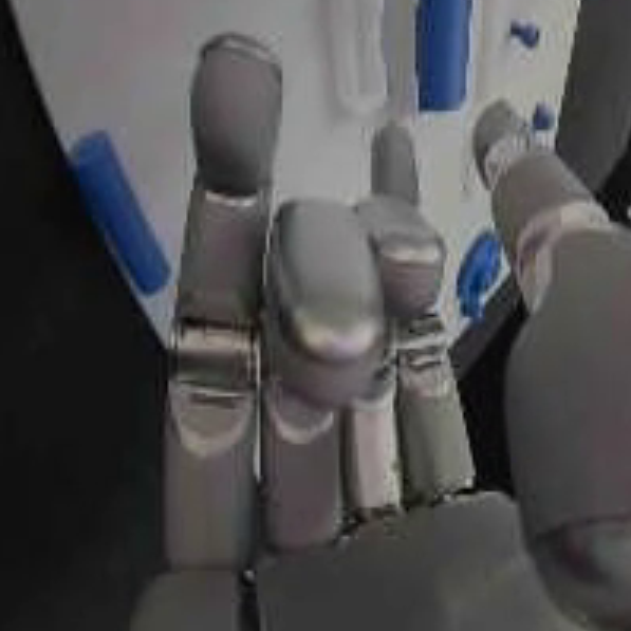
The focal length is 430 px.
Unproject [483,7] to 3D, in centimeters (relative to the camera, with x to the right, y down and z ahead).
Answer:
(9.0, -14.6, 21.0)

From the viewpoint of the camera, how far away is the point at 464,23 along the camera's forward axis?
0.167 metres

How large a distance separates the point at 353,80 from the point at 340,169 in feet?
0.127

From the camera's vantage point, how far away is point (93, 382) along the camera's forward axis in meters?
0.180

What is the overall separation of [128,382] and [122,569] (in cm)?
10.7

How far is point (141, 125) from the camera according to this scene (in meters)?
0.143

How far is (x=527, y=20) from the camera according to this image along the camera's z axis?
0.785 ft

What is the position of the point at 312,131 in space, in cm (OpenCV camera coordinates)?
(-0.4, -6.6, 19.1)

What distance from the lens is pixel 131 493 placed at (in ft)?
0.725

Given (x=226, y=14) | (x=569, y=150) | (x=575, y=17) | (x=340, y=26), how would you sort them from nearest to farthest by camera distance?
(x=226, y=14), (x=340, y=26), (x=575, y=17), (x=569, y=150)

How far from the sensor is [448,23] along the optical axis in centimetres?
16.4

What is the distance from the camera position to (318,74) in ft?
0.578

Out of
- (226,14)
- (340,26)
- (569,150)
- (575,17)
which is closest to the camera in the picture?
(226,14)

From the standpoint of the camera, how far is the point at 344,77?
183 mm

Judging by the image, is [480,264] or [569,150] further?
[569,150]

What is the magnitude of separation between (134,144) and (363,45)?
102 millimetres

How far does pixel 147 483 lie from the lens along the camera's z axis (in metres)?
0.226

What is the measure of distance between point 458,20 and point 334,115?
2.64 inches

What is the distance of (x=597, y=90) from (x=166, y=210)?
0.515 metres

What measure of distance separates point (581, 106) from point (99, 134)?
0.490 meters

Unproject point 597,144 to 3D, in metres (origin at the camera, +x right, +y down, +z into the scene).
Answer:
(0.417, -0.208, 0.523)

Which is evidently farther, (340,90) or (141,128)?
(340,90)
